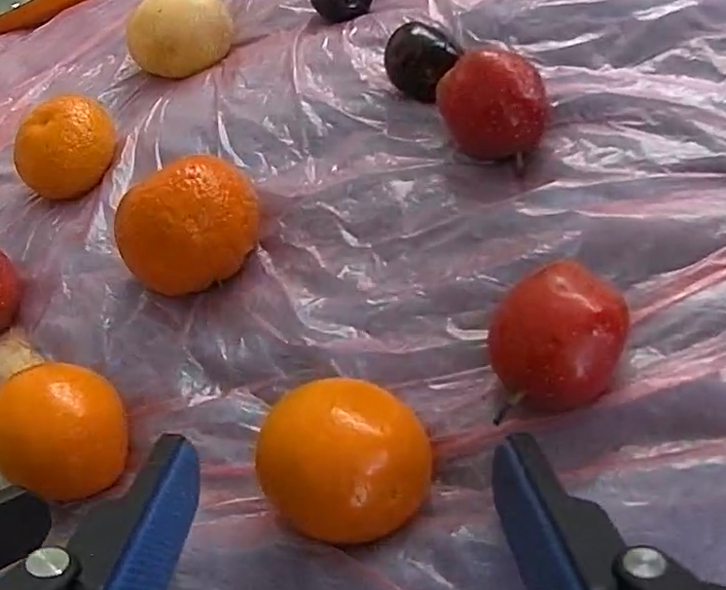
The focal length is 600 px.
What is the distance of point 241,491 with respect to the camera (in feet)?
0.45

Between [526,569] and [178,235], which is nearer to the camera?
[526,569]

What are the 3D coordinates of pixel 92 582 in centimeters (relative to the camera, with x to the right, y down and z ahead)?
(-3.7, 4.1, 7.1)

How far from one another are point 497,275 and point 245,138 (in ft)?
0.35

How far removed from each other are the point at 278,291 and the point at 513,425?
0.08 metres

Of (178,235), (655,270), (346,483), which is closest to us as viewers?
(346,483)

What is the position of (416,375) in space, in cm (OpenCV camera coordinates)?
(1.3, 2.0, 14.5)

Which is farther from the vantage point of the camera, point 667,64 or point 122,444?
point 667,64

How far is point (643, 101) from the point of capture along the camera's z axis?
17.5cm

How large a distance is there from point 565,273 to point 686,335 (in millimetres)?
36

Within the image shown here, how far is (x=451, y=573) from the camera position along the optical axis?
0.11 m

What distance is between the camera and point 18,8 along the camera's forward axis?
0.36m

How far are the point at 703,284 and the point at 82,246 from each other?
0.20m

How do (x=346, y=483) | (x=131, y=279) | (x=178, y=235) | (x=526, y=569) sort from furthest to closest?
(x=131, y=279)
(x=178, y=235)
(x=346, y=483)
(x=526, y=569)

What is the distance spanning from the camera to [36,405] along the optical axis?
13.9 centimetres

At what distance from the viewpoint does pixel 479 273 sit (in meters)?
0.16

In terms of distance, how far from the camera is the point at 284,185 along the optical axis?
191mm

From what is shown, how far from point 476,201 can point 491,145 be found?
18mm

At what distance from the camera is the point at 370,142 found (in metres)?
0.19

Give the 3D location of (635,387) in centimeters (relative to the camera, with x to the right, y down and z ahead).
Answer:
(6.3, 2.1, 12.6)

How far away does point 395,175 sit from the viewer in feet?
0.60

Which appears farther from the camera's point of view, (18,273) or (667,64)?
(18,273)

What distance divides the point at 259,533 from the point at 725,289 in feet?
0.43
